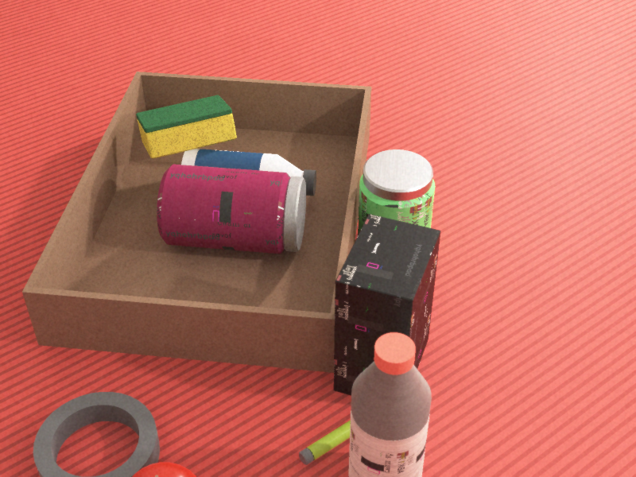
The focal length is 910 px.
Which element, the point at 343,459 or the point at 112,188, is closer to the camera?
the point at 343,459

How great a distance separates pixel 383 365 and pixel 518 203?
0.471m

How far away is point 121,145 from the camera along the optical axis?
109.4 centimetres

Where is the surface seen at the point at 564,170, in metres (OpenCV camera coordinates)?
(0.304, -0.084, 1.121)

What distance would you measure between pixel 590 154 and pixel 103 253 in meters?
0.610

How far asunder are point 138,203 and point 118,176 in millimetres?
50

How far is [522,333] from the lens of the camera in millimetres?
918

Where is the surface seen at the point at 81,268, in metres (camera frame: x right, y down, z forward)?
(-0.257, 0.032, 0.987)

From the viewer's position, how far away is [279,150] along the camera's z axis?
3.769 ft

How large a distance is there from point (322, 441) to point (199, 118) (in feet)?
1.363

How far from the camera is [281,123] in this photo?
3.846 ft

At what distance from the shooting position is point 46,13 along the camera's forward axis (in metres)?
1.429

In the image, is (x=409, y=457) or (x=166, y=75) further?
(x=166, y=75)

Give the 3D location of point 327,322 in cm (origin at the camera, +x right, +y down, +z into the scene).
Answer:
(0.8, 7.7, 83.4)

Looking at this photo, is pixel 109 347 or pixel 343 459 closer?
pixel 343 459

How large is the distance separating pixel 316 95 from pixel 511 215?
285 mm

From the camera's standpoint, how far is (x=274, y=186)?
37.49 inches

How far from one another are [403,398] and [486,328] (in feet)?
0.886

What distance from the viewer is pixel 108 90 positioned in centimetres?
126.2

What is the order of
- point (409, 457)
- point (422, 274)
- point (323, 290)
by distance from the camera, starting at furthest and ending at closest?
point (323, 290)
point (422, 274)
point (409, 457)

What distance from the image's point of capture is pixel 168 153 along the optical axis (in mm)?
1039

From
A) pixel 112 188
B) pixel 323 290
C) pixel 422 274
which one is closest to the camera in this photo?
pixel 422 274

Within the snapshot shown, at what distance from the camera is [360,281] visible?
2.510 ft
